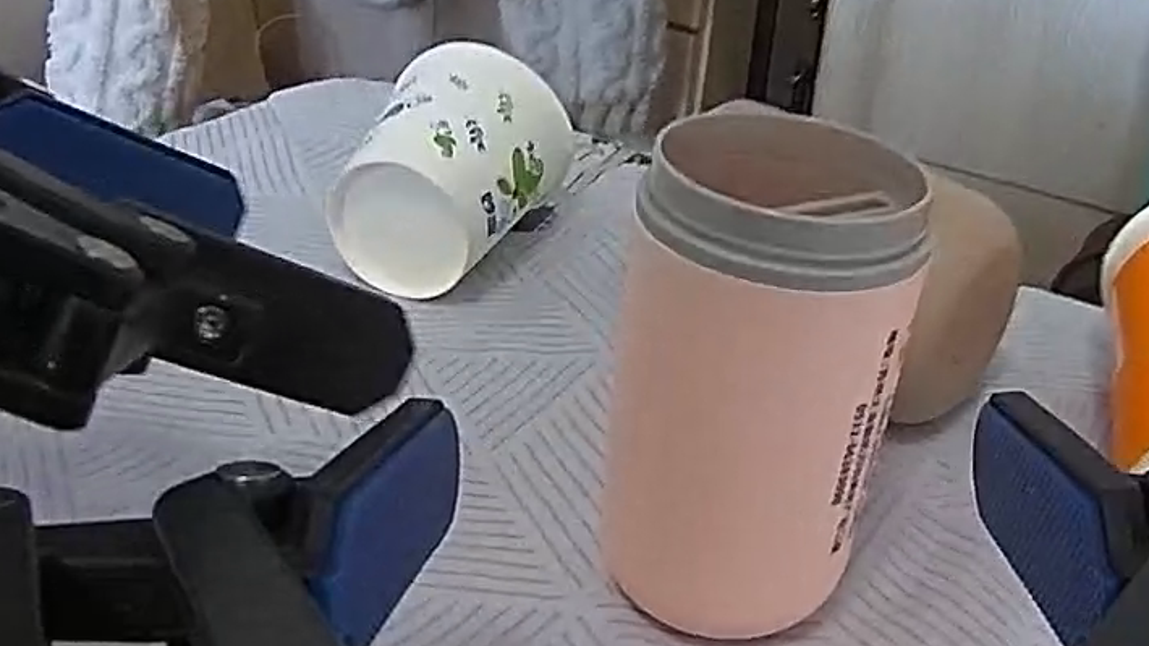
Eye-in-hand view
Query: Is the width of the pink tumbler smaller than 3 centimetres? True or false?
Result: False
Query: For the pink tumbler to end up horizontally centred in the image, which way sideways does it need to move?
Result: Left
